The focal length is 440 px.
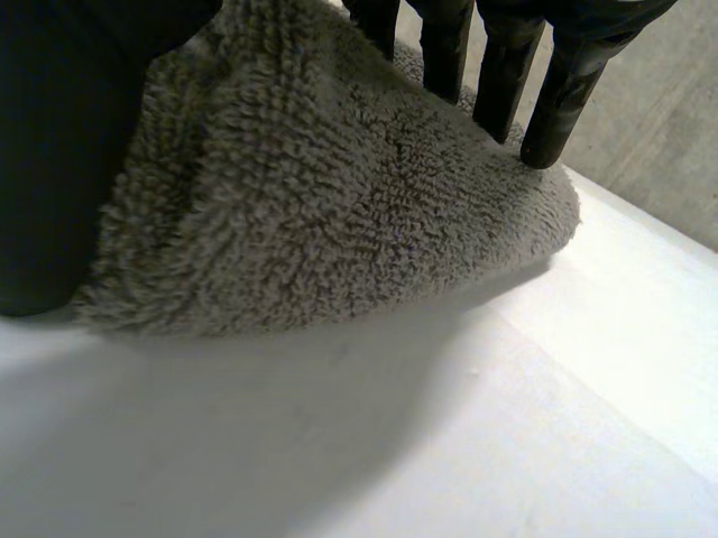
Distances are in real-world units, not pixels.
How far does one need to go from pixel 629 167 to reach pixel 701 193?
0.087 metres

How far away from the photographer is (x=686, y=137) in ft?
1.795

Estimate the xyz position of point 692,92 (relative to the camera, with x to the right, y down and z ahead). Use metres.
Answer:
(0.414, -0.212, 0.536)

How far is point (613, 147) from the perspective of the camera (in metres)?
0.599

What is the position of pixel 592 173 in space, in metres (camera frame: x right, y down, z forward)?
(0.335, -0.130, 0.618)

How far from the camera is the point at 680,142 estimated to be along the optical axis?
551 mm

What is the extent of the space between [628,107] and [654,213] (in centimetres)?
14.5

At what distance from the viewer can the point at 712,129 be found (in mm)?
530

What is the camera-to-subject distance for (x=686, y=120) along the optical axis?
0.545 metres

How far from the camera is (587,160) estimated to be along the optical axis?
0.621m

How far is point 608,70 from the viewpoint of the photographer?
0.586m

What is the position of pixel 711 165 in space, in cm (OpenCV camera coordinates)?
(43.7, -12.3, 53.6)

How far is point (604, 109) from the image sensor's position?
1.959ft

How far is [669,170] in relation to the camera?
0.563m
